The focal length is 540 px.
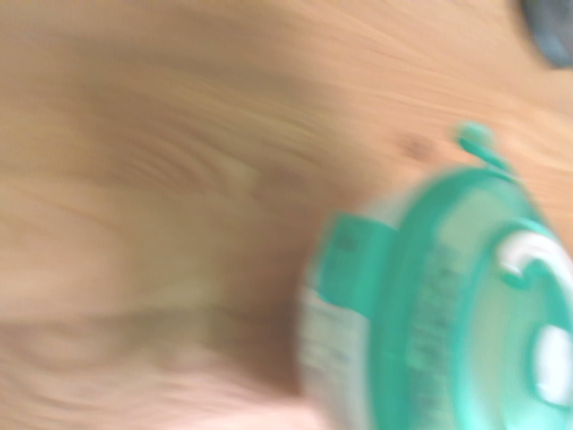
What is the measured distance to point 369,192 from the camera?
1.037 ft

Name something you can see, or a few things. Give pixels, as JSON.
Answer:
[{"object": "lid", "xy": [466, 305]}]

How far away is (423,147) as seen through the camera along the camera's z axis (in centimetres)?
35.0

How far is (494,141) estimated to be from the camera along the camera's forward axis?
403 mm

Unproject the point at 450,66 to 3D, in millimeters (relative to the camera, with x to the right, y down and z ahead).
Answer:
(112, -99, 376)

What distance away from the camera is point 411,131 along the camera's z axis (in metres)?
0.343

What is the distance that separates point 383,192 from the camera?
12.71 inches

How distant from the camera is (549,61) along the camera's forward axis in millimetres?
463

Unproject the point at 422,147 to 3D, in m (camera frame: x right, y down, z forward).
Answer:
(0.086, -0.040, 0.349)

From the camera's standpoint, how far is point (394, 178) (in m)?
0.330

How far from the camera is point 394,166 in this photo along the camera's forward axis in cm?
33.1
